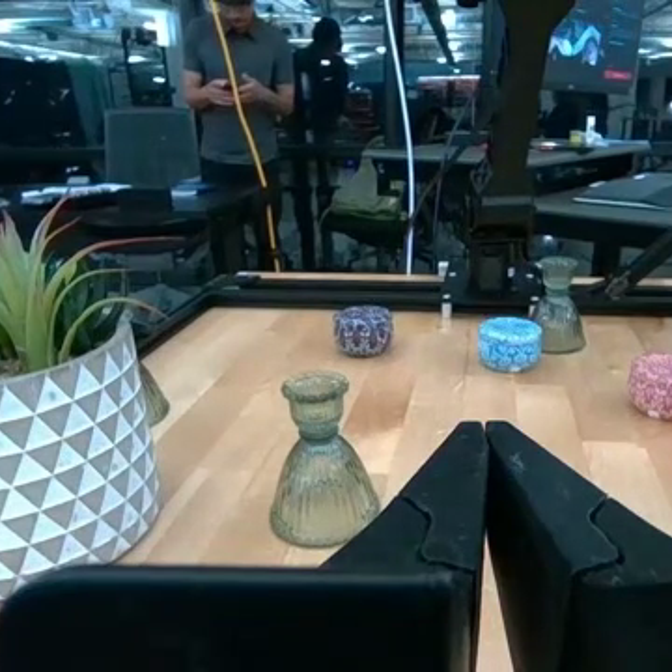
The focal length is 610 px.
[request] Depth estimate for the speckled purple holder at <363, 320>, please.
[reply] About 63.1 cm
[request] The speckled purple holder at <363, 320> — how wide is it in reality?
[reply] About 5.8 cm
[request] open gripper how much for the blue holder at <512, 335>?
[reply] About 6.0 cm
